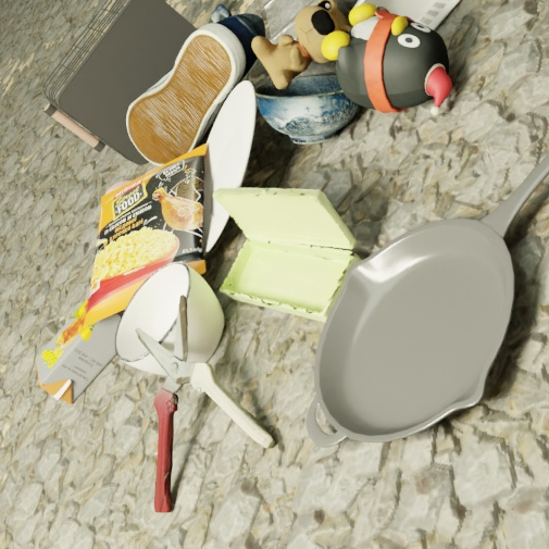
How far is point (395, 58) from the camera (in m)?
0.916
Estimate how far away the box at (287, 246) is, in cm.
95.5
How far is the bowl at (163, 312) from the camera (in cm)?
101.9
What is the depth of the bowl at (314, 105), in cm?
105.9
